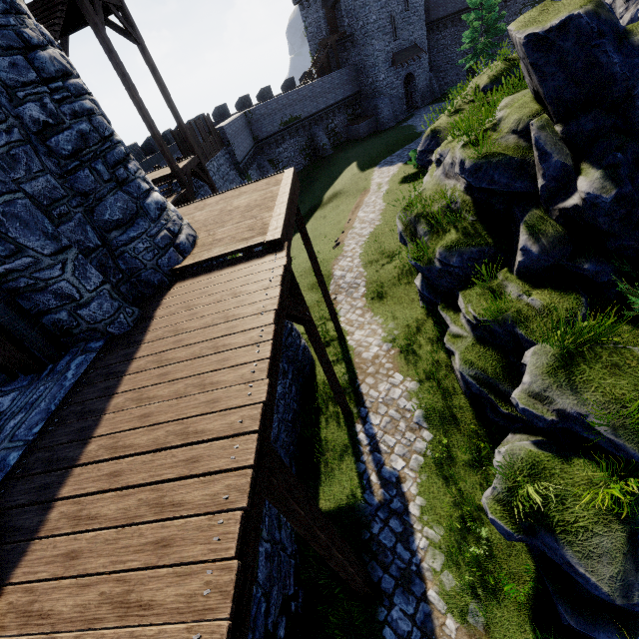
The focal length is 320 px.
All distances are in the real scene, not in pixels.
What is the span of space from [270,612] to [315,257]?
334 inches

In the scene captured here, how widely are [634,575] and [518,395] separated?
2.70 metres

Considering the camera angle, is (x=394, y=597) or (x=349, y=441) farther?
(x=349, y=441)

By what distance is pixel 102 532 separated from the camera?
2658mm

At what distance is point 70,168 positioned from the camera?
16.8ft

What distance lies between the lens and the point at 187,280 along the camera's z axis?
618 cm

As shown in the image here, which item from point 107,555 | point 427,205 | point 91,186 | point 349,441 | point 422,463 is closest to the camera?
point 107,555

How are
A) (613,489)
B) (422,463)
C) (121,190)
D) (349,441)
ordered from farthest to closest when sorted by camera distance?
(349,441) → (422,463) → (121,190) → (613,489)

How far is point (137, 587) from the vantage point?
225cm

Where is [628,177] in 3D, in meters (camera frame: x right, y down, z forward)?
(5.79, -2.66, 5.98)

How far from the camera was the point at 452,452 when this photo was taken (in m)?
7.86

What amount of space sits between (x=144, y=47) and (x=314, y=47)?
33.7 meters

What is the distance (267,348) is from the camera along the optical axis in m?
3.84

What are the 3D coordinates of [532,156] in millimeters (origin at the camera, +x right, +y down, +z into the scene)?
(4978, -3812, 7461)

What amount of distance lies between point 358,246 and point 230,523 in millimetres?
15652

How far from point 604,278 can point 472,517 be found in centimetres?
559

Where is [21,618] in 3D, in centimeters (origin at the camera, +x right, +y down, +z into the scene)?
(-218, 218, 233)

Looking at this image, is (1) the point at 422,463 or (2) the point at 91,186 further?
(1) the point at 422,463

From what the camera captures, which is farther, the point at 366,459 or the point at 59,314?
the point at 366,459

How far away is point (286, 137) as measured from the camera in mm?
33188

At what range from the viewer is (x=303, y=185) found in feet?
108

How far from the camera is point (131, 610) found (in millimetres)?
2156

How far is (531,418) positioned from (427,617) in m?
4.14
